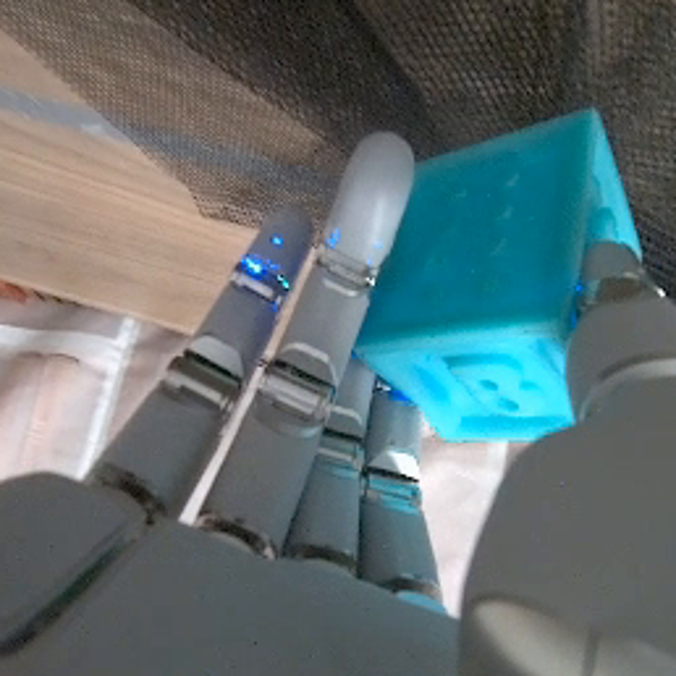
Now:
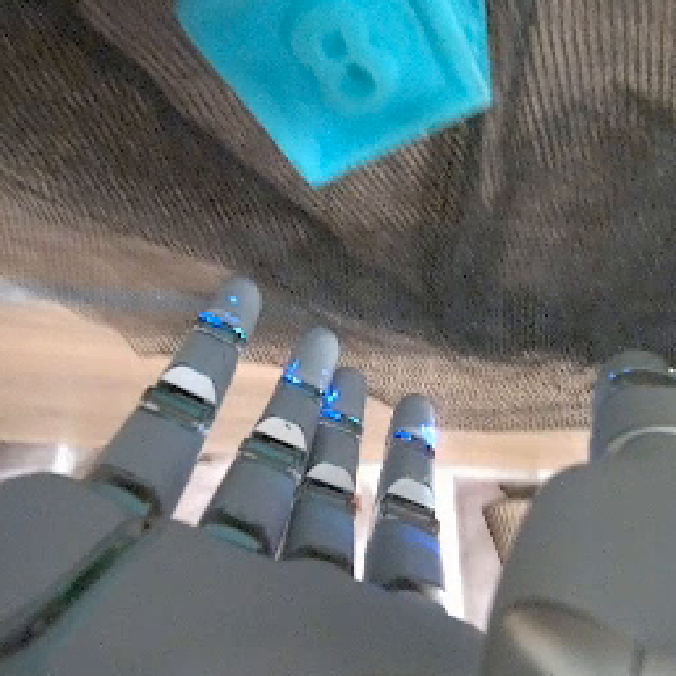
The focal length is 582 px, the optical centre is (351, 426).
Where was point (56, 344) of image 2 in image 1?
[129, 195]
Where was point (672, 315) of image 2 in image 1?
out of view
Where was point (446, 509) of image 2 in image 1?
[495, 468]
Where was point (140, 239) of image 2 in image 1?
[221, 75]
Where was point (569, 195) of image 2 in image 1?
out of view
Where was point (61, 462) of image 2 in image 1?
[124, 337]
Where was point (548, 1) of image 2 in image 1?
out of view
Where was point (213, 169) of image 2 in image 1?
out of view
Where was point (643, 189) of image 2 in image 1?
out of view
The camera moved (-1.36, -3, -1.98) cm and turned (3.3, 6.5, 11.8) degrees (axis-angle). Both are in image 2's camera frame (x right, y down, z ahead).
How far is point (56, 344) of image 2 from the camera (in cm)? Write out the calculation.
In image 1: (129, 195)
Lens distortion: small, but non-square pixels can throw off triangulation
Estimated depth ≈ 37.6 cm
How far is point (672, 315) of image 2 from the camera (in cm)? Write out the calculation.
In image 1: out of view, so can't triangulate
Estimated depth ≈ 30.8 cm
